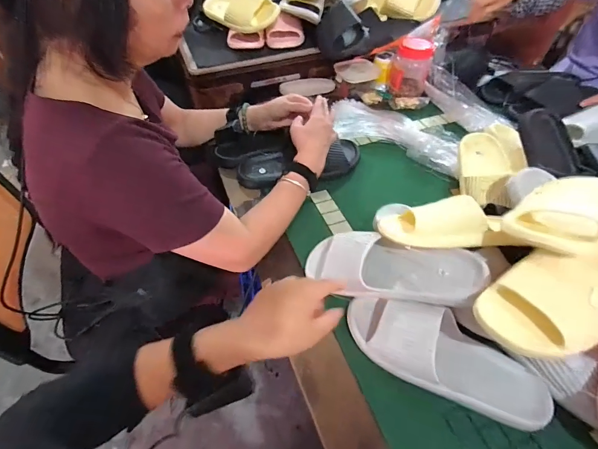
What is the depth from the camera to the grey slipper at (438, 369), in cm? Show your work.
Opposite edges: (346, 311), (553, 402)
Real size parallel to the image plane ≈ 30.7 cm
Size in the image = √((553 − 346)² + (402 − 311)²) = 226 px
Focal length ≈ 350 px
Depth = focal length × real size ÷ size in the image = 350 × 30.7 ÷ 226 = 47.5 cm
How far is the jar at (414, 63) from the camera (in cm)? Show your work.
Opposite edges: (417, 37), (404, 97)
Real size parallel to the image plane ≈ 16.3 cm
Size in the image = √((417 − 404)² + (97 − 37)²) = 61 px
Depth = focal length × real size ÷ size in the image = 350 × 16.3 ÷ 61 = 93.5 cm
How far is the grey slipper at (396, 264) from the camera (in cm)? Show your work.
Opposite edges: (307, 258), (490, 277)
Real size parallel to the image plane ≈ 27.1 cm
Size in the image = √((490 − 307)² + (277 − 258)²) = 184 px
Depth = focal length × real size ÷ size in the image = 350 × 27.1 ÷ 184 = 51.5 cm
